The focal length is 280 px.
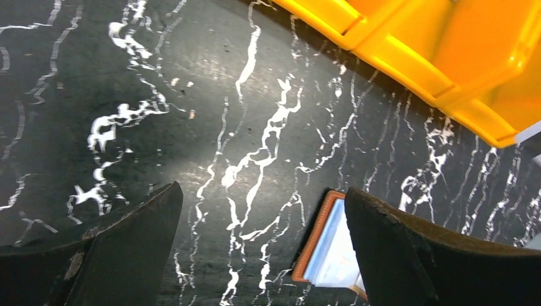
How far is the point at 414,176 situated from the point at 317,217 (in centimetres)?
13.5

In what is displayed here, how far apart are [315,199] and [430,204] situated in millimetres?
171

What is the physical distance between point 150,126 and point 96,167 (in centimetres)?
5.1

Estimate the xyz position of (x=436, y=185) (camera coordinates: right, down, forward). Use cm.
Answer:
(21.5, 3.8, 34.5)

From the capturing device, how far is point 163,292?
25.2cm

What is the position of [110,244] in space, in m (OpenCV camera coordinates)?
(-0.046, 0.026, 0.081)

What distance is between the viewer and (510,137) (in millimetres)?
308

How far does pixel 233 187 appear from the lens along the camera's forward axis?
25.2 cm

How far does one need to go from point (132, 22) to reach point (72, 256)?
7.28 inches

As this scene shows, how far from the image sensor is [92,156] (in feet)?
0.680

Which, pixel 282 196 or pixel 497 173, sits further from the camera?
pixel 497 173

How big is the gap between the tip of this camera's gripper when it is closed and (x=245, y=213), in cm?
12.0

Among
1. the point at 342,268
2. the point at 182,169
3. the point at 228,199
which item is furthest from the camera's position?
the point at 342,268

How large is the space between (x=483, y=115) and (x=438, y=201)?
0.124 metres

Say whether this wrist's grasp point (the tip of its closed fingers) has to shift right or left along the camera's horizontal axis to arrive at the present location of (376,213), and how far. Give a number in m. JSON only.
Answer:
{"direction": "right", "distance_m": 0.045}

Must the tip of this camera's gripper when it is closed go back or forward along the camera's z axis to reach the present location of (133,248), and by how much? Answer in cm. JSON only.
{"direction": "back", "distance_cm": 5.5}

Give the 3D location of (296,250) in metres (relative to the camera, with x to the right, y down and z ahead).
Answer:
(0.033, 0.101, 0.293)

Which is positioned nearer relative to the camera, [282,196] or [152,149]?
[152,149]

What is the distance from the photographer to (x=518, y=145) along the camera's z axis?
38.6cm

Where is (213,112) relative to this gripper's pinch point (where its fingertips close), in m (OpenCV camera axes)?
(-0.041, -0.054, 0.081)

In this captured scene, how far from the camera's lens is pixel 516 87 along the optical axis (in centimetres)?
31.7

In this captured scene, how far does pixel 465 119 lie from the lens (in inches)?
11.34

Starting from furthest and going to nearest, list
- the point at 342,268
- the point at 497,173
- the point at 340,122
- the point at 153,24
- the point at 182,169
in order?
1. the point at 497,173
2. the point at 342,268
3. the point at 340,122
4. the point at 182,169
5. the point at 153,24

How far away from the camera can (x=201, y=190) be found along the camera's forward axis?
0.795 ft

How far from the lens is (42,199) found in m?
0.202

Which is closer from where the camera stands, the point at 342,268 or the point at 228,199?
the point at 228,199
